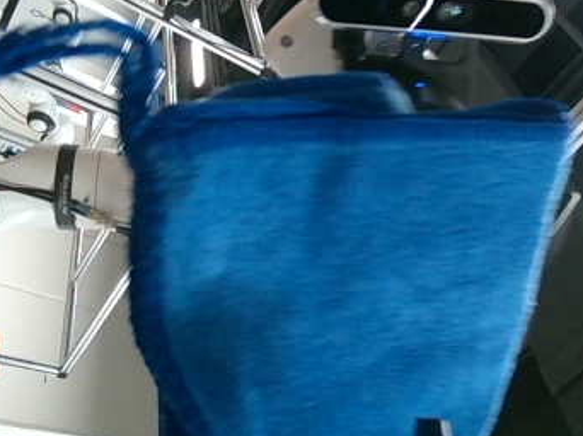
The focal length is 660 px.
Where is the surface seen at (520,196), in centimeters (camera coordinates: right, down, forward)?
(4.9, -0.5, 13.8)

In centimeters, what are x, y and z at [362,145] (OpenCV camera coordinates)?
(1.4, -1.4, 13.0)

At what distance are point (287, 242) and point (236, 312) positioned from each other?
0.056 ft

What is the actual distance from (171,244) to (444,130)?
0.058 meters

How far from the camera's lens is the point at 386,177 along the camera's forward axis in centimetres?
13.4

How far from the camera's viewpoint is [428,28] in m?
0.281

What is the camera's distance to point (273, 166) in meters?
0.127

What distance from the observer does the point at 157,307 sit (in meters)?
0.127

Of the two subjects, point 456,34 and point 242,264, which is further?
point 456,34

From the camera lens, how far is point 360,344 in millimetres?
141

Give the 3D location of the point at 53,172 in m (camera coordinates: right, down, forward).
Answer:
(-0.286, -0.054, 0.839)

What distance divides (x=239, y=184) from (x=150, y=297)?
0.027 metres

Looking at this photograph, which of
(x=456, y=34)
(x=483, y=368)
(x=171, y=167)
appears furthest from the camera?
(x=456, y=34)

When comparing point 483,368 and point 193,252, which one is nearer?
point 193,252

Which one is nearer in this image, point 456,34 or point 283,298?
point 283,298

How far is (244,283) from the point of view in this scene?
0.132 metres

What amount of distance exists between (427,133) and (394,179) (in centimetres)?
1.1

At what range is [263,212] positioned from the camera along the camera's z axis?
0.427ft

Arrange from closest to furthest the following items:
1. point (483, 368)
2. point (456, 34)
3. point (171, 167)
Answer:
point (171, 167), point (483, 368), point (456, 34)

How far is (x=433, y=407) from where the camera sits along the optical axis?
5.86 inches

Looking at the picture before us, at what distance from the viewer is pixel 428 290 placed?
0.143m

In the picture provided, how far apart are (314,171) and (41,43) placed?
0.069m
